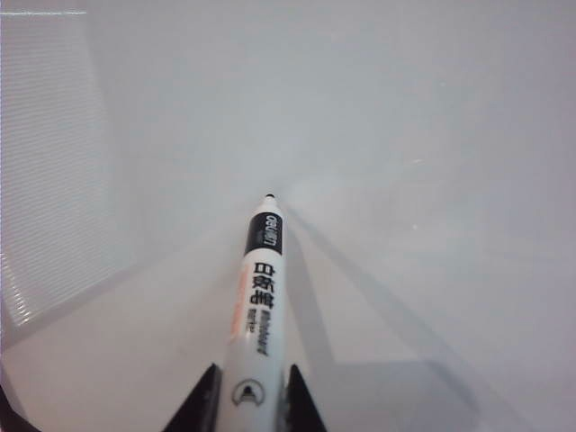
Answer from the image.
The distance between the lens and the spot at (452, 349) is 18.0 cm.
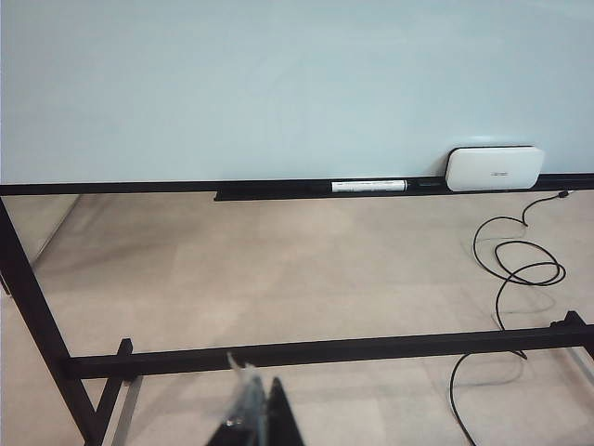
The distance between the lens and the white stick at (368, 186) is 60.0 cm.
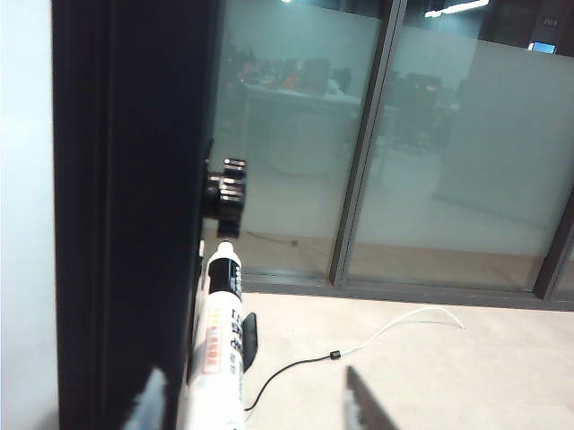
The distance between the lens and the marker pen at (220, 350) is 11.7 cm.
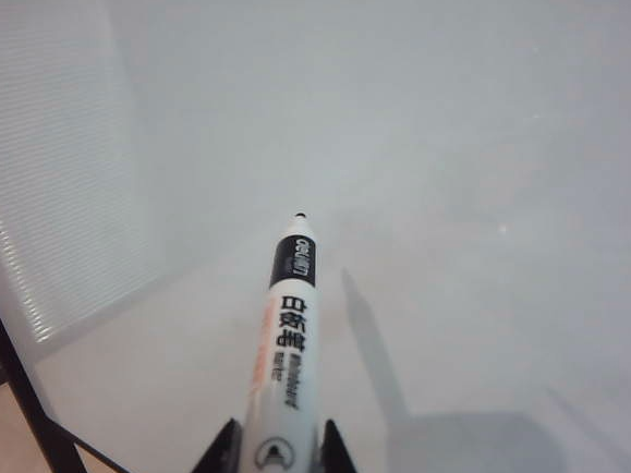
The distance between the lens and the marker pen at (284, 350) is 11.1 cm.
